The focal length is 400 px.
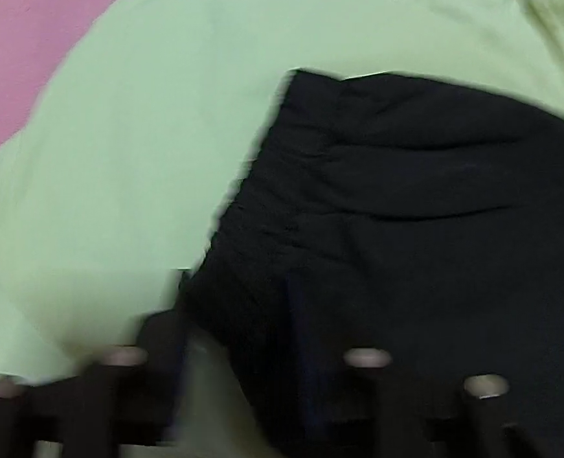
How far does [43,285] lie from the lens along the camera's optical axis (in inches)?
6.15

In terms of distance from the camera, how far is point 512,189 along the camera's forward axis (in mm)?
172

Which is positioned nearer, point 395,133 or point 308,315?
point 308,315

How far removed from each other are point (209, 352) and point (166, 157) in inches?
3.48

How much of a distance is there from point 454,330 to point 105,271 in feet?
0.49

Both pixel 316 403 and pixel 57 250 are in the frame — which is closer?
pixel 316 403

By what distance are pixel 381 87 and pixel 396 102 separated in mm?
10

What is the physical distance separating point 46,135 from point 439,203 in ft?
0.64

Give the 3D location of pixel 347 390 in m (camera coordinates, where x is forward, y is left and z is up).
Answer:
(0.082, -0.015, -0.035)

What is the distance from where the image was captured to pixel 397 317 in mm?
156

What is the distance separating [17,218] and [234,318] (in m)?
0.12

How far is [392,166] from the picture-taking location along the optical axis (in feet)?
0.56

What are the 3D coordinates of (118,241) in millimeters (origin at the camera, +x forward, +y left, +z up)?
(161, 70, -6)

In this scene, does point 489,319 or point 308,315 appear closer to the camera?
point 308,315

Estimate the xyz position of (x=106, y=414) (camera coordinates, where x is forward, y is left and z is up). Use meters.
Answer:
(0.065, 0.032, -0.036)

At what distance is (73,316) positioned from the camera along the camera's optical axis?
0.15m

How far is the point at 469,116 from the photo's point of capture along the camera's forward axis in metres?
0.18

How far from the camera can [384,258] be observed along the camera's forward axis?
0.16 metres

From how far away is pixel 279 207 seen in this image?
0.17 metres

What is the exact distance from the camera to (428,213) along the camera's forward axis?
0.547ft

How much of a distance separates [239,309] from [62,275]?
0.272 ft
